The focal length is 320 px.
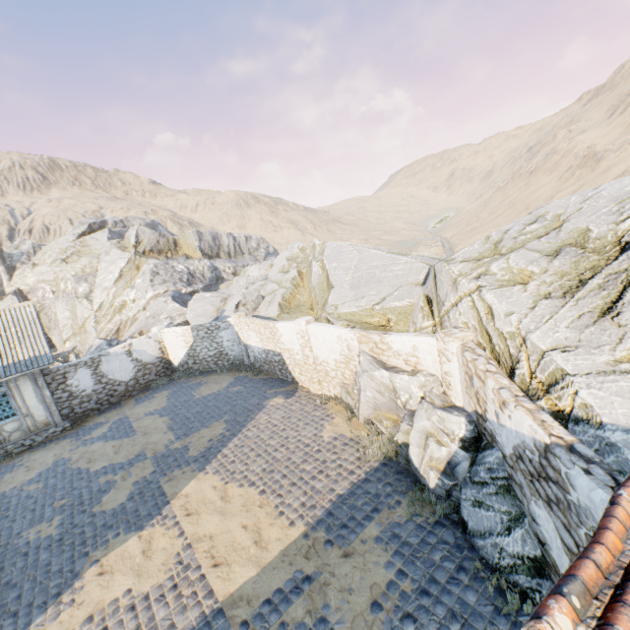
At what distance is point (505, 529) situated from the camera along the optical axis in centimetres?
545

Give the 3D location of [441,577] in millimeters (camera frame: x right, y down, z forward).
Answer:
(2226, 4616, 5543)

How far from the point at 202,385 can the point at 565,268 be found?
16.4 m

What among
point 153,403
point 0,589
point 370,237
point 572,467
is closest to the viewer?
point 572,467

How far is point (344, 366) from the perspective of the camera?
1152cm

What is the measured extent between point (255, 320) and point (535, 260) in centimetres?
1205

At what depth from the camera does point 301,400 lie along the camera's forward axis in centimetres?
1309

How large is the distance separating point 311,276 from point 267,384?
8.35m

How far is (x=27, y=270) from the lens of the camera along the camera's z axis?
39.7 meters

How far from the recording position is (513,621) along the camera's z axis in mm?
4746

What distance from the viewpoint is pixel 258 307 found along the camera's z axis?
819 inches

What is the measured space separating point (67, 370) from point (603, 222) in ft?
72.8

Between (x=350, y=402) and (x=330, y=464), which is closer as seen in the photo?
(x=330, y=464)

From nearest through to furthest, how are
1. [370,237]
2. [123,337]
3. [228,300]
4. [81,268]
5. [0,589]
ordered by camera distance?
[0,589], [228,300], [123,337], [81,268], [370,237]

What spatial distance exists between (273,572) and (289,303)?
15.1 meters

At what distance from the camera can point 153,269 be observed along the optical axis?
30.1m

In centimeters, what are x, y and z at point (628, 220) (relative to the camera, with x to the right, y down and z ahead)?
(795, -239, 799)

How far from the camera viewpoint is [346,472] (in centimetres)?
848

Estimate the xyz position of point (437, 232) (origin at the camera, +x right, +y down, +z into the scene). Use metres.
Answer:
(30.59, -20.52, 78.62)

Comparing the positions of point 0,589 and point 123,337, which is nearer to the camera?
point 0,589

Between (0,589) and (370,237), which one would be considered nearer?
(0,589)

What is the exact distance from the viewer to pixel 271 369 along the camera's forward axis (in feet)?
54.0

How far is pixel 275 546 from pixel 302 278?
57.2 feet
